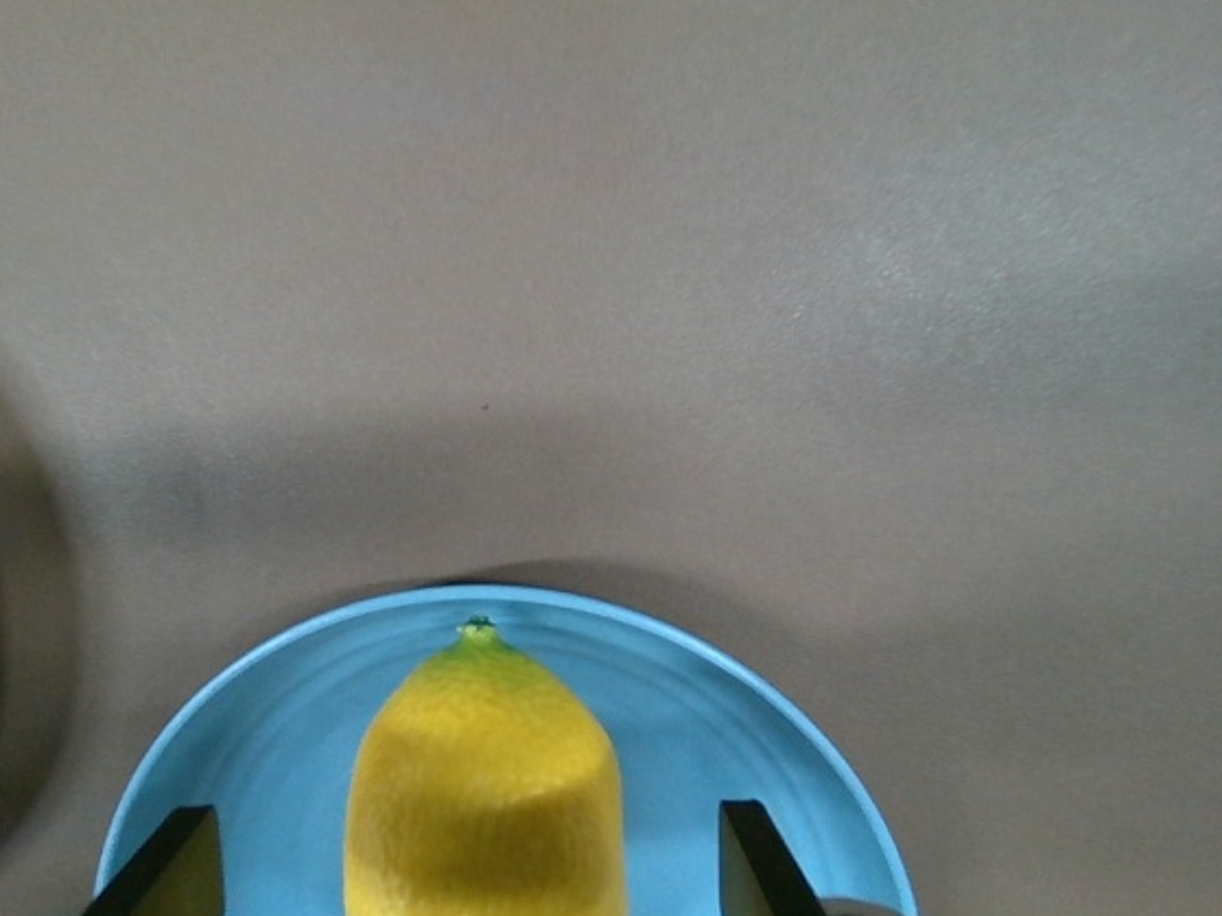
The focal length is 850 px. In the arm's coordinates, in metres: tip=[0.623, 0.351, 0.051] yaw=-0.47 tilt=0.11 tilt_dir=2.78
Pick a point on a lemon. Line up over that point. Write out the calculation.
Lemon: at (486, 906)
Spot straight below the gripper: (472, 814)
Offset right in the picture ≈ 0.005 m
Offset up in the picture ≈ -0.010 m
Picture right, in the arm's axes = (cos(yaw), sin(yaw)) = (cos(-0.47), sin(-0.47)) = (0.892, -0.453)
Picture up, in the arm's axes = (-sin(yaw), cos(yaw)) = (0.453, 0.892)
Move = offset right × picture right + offset up × picture up = 0.005 × (0.892, -0.453) + (-0.010) × (0.453, 0.892) = (0.000, -0.011) m
Target = tip + move = (0.623, 0.351) + (0.000, -0.011) = (0.623, 0.340) m
Length of the move = √(0.000² + (-0.011)²) = 0.011 m
Lined up before moving (within 0.02 m)? 0.011 < 0.02, so yes
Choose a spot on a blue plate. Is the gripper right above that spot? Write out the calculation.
Blue plate: at (263, 744)
Spot straight below the gripper: (472, 814)
Offset right in the picture ≈ -0.055 m
Offset up in the picture ≈ -0.001 m
Picture right, in the arm's axes = (cos(yaw), sin(yaw)) = (cos(-0.47), sin(-0.47)) = (0.892, -0.453)
Picture up, in the arm's axes = (-sin(yaw), cos(yaw)) = (0.453, 0.892)
Move = offset right × picture right + offset up × picture up = -0.055 × (0.892, -0.453) + (-0.001) × (0.453, 0.892) = (-0.050, 0.024) m
Target = tip + move = (0.623, 0.351) + (-0.050, 0.024) = (0.573, 0.375) m
Length of the move = √((-0.050)² + 0.024²) = 0.055 m
Lined up (within 0.02 m)? 0.055 ≥ 0.02, so no
